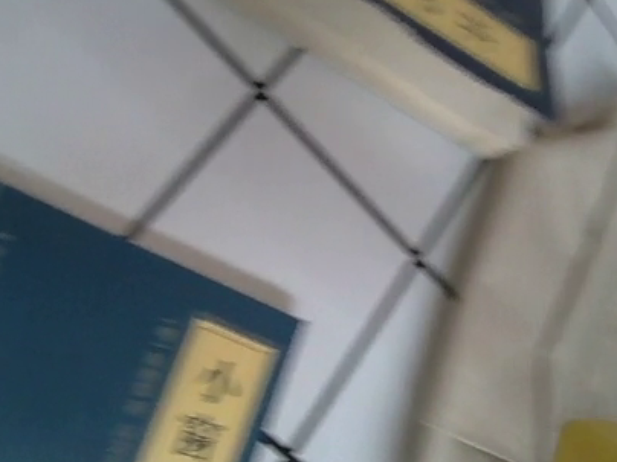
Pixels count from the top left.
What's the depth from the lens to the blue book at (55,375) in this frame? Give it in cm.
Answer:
17.9 cm
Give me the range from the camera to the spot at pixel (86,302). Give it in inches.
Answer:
7.3 in
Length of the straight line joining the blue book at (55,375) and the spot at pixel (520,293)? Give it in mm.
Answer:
188 mm
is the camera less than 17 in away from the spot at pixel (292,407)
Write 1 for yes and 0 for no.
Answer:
1
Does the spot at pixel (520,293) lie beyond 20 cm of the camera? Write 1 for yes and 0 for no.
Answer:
1
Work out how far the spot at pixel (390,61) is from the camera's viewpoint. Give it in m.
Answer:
0.247 m
